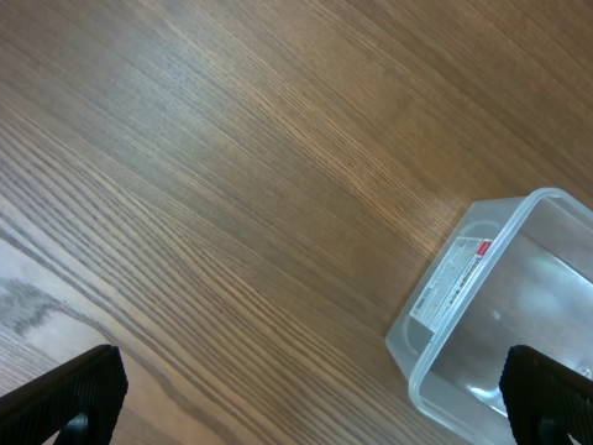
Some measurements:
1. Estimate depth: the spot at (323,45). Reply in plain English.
In this image, the depth of the spot at (323,45) is roughly 0.348m.
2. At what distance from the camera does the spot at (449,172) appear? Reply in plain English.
The camera's distance to the spot at (449,172) comes out to 0.363m.
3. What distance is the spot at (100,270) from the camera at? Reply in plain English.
Seen from the camera, the spot at (100,270) lies at a depth of 0.345m.
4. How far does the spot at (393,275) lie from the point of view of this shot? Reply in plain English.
Seen from the camera, the spot at (393,275) lies at a depth of 0.365m.
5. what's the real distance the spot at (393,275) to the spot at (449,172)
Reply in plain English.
A string stretched from the spot at (393,275) to the spot at (449,172) would measure 0.108m.
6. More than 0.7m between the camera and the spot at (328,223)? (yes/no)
no
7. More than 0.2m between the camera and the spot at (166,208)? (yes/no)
yes
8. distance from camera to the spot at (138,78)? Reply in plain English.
The camera depth at the spot at (138,78) is 0.338m.
